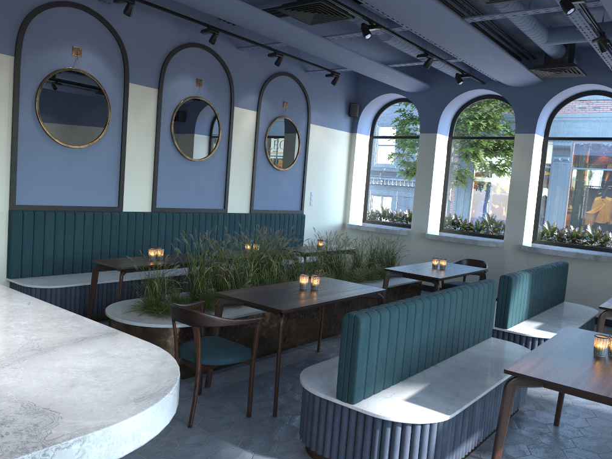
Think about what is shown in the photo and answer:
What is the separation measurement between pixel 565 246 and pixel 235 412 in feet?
21.3

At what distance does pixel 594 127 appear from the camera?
8140 mm

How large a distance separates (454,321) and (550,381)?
131cm

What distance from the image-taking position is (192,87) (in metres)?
7.18

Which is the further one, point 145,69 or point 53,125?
point 145,69

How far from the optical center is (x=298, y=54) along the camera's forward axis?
28.8 ft

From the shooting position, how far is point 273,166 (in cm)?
858

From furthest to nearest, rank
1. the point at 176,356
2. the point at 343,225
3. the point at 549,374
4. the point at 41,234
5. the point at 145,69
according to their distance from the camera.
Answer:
1. the point at 343,225
2. the point at 145,69
3. the point at 41,234
4. the point at 176,356
5. the point at 549,374

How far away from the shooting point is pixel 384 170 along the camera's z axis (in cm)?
1035

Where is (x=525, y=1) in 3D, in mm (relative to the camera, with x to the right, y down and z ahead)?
(2486, -2584, 6162)

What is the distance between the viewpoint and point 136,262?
5343 mm

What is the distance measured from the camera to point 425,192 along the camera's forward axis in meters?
9.30

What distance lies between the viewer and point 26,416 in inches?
45.2

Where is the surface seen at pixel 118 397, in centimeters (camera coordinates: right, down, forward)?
(-44, 40, 128)

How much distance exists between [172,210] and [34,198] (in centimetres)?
178

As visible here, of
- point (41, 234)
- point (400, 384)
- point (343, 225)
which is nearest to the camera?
point (400, 384)

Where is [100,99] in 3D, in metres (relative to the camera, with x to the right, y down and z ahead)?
(-2.33, -1.48, 6.18)

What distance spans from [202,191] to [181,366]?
11.7ft

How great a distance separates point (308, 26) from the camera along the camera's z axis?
780 centimetres

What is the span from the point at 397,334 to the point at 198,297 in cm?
214

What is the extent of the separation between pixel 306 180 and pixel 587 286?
4612 millimetres

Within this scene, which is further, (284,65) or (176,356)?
(284,65)

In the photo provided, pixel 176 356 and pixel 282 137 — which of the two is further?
pixel 282 137
